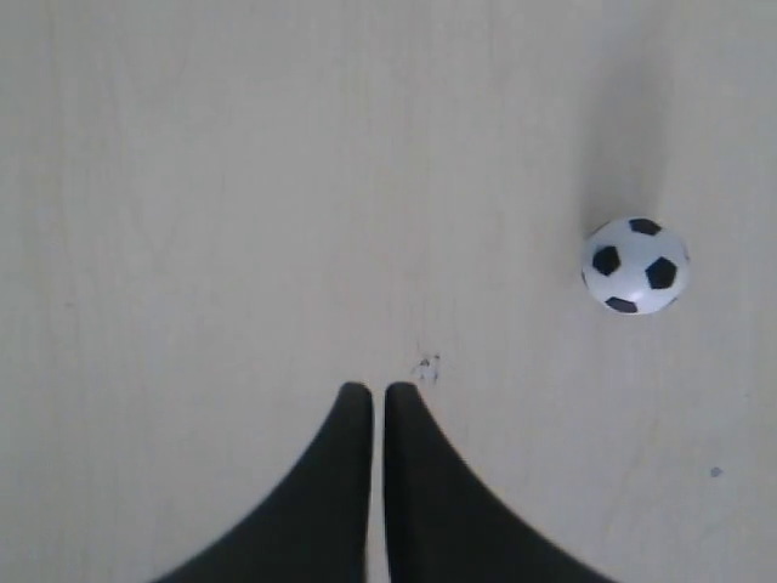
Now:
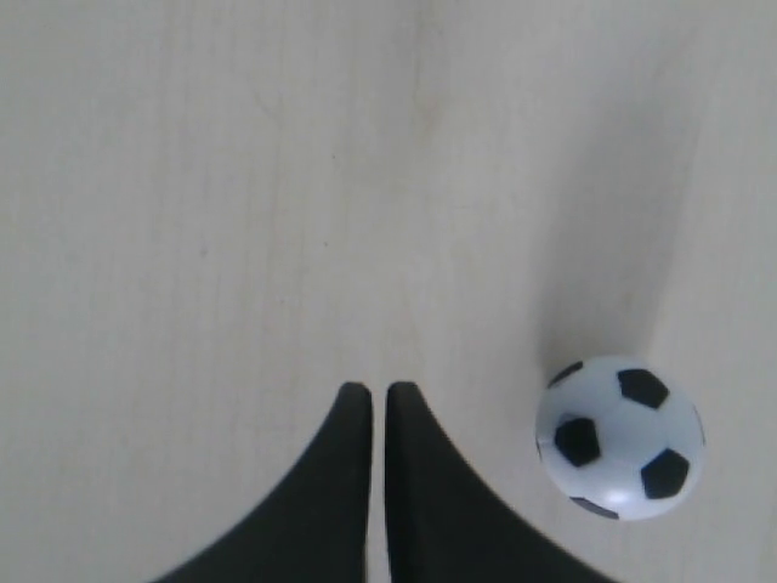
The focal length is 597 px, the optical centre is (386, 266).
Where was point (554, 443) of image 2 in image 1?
[592, 266]
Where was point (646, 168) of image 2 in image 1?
[644, 101]
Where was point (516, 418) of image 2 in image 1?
[568, 271]
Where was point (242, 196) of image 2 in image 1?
[388, 134]
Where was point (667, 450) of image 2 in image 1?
[661, 257]
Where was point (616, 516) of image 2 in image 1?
[635, 308]
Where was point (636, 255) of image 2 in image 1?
[642, 159]
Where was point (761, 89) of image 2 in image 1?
[719, 44]
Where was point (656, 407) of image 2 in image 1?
[653, 234]
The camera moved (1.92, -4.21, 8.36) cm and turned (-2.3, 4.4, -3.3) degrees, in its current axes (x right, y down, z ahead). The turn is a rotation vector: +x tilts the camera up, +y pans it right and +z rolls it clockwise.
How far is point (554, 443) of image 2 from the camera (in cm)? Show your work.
Same point in image 1: (592, 266)
Lens distortion: small
Corrected for the turn = (592, 266) rotated by (2.3, -4.4, 3.3) degrees = (542, 253)
Disparity in y = 253 - 443 = -190 px
Pixels from centre = 253 - 266 = -13 px
Depth = (focal length · move down - pixels from centre · move ahead) / disparity = (597 · (-4.21) - (-13) · 8.36) / (-190) = (-2513.37 - (-108.68)) / (-190) = -2404.69 / (-190) = 12.7 cm
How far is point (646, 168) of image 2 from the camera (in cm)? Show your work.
Same point in image 1: (644, 101)
Lens distortion: small
Corrected for the turn = (644, 101) rotated by (2.3, -4.4, 3.3) degrees = (603, 94)
Disparity in y = 94 - 168 = -74 px
Pixels from centre = 94 - 266 = -172 px
Depth = (focal length · move down - pixels from centre · move ahead) / disparity = (597 · (-4.21) - (-172) · 8.36) / (-74) = (-2513.37 - (-1437.92)) / (-74) = -1075.45 / (-74) = 14.5 cm
